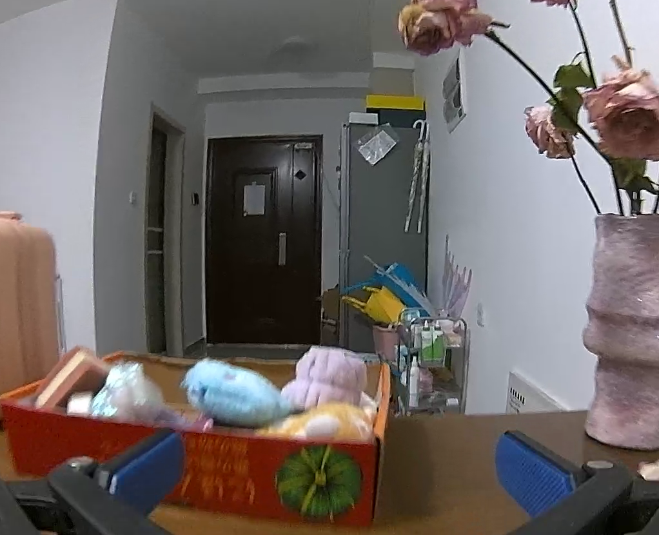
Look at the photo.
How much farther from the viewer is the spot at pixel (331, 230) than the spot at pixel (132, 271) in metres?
1.61
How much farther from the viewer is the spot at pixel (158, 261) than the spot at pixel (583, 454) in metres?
3.48
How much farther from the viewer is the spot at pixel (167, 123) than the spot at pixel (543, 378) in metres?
2.64
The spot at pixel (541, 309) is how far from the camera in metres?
1.22
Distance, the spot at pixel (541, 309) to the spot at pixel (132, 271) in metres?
2.81
